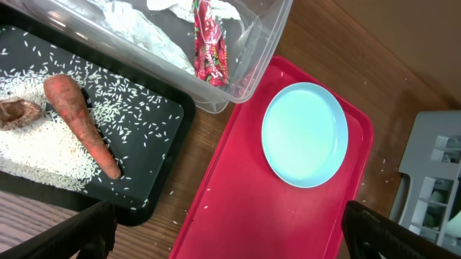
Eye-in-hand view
If I want the fingers aimed exactly at the red strawberry-print wrapper seen at <210, 65>, how do I shift them without going forward (mm)?
Answer: 31 mm left / 5 mm up.
How far is the carrot seen at <63, 92> displaced sideways from the gripper fingers (mm)?
Answer: 196 mm left.
How far sideways must you move the gripper to be aligned with the black tray seen at <148, 169> (mm)?
Answer: 118 mm left.
how far forward along the gripper's pointing direction is the carrot seen at <63, 92> relative to the finger tips
(in mm)
Answer: Approx. 192 mm.
